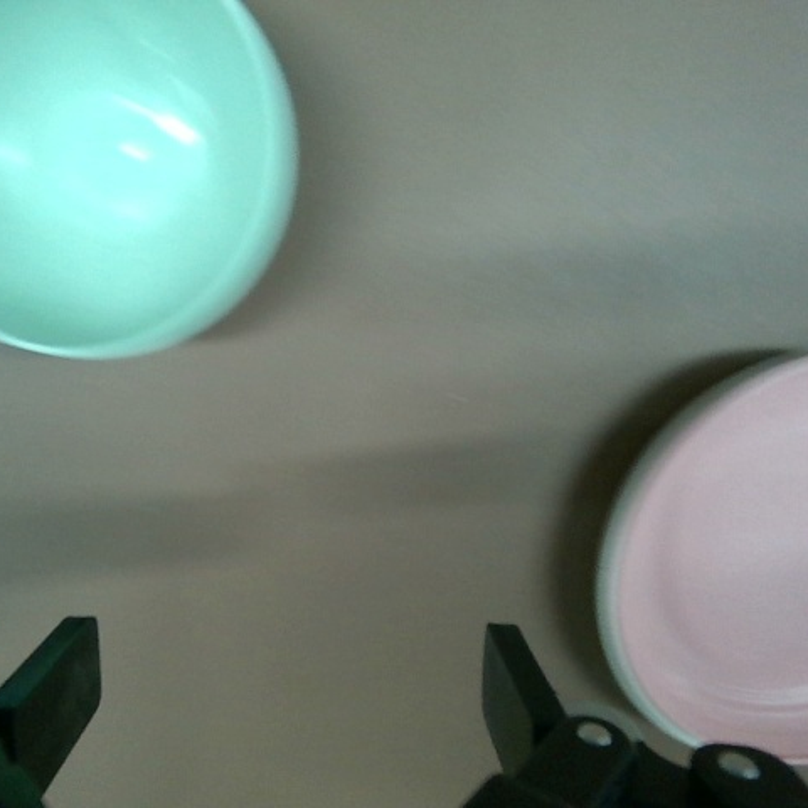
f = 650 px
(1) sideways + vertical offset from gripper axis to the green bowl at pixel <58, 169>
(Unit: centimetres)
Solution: 9.2 left, then 14.5 up
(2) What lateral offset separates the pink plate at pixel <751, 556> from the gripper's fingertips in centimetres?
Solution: 20.1 right
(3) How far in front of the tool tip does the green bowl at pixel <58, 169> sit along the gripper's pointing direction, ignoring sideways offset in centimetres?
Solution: 8.9
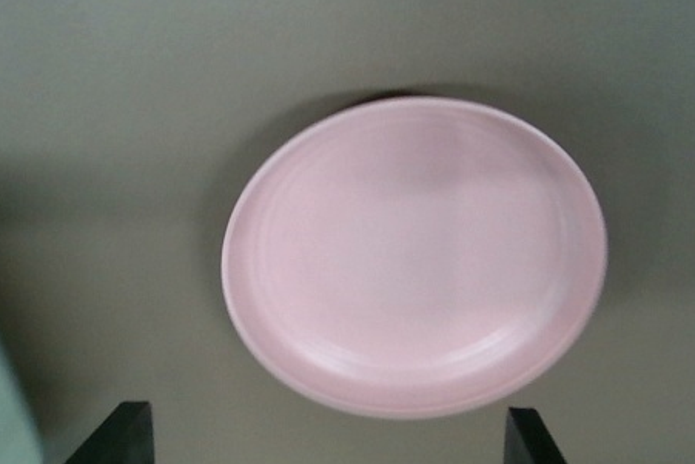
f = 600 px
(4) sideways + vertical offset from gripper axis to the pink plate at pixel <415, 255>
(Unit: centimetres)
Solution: 3.5 right, then 2.6 up
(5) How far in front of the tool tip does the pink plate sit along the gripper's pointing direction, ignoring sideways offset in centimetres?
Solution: 16.2
